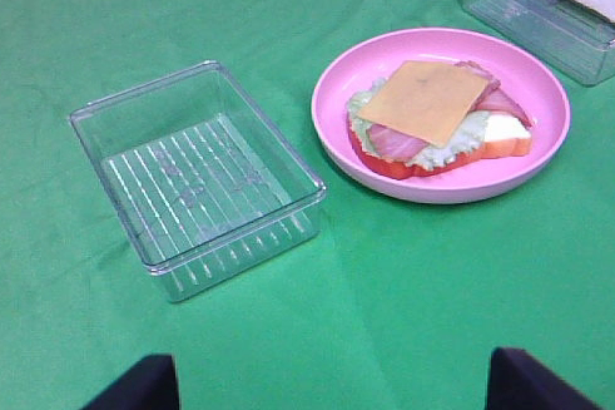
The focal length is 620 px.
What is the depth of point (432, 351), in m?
0.40
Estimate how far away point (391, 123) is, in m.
0.49
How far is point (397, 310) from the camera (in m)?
0.42
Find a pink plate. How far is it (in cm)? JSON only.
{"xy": [375, 58], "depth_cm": 57.5}
